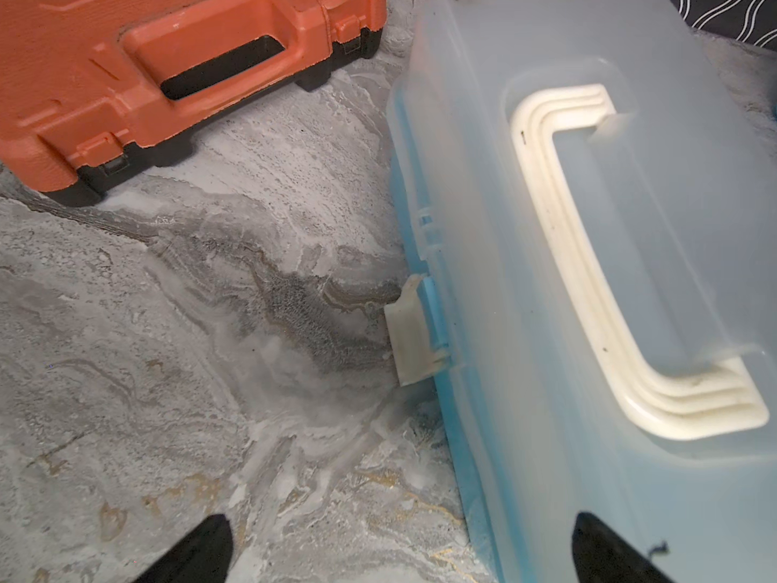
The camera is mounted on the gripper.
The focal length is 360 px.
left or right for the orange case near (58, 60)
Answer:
left
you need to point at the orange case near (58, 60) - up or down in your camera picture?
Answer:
up
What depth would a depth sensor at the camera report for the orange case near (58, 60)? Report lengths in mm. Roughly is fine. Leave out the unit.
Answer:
201
